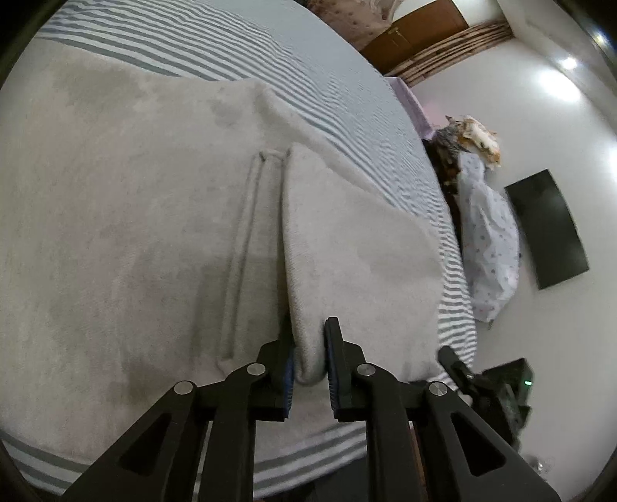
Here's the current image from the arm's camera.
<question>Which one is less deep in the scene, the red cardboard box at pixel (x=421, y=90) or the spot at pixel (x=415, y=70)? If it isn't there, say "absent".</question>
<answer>absent</answer>
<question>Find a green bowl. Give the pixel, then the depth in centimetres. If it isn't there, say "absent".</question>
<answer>absent</answer>
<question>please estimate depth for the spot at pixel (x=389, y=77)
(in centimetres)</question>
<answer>About 212 centimetres</answer>
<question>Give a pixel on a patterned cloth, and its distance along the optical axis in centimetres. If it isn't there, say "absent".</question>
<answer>(x=489, y=239), 121 centimetres</answer>
